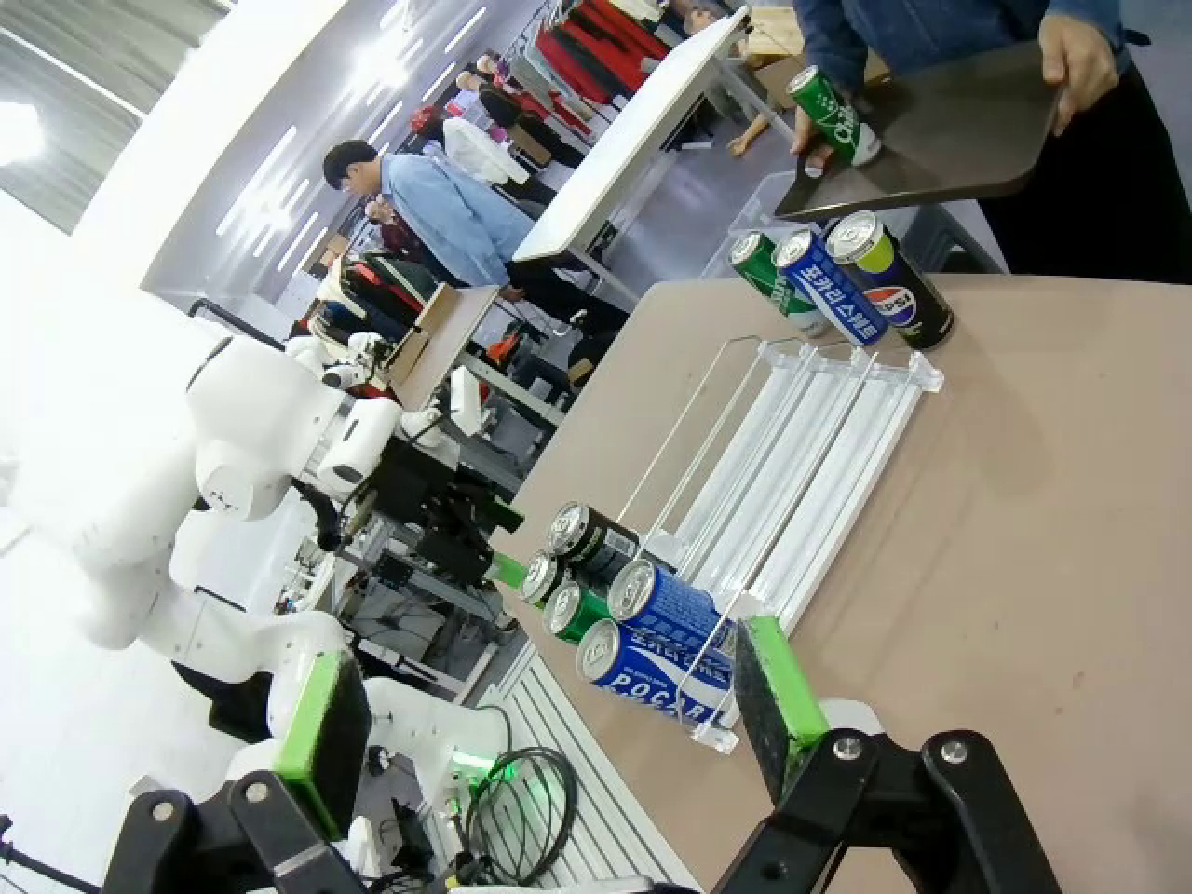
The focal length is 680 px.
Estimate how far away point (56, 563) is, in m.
2.442
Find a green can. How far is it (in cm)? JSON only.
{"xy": [572, 609], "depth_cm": 57.0}
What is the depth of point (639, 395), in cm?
100.2
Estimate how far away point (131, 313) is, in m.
2.845
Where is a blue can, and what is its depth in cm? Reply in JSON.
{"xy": [801, 259], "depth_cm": 58.4}
